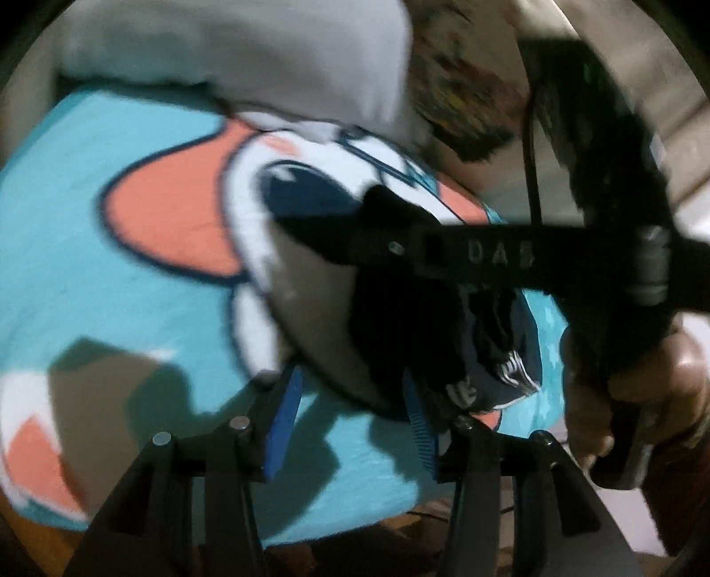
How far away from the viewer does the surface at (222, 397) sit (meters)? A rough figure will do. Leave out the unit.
0.12
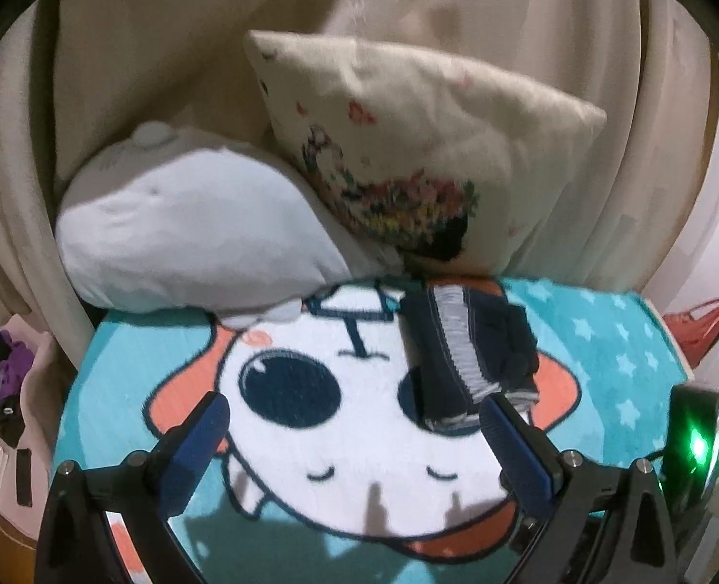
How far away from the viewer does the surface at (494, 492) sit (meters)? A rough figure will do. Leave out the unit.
0.21
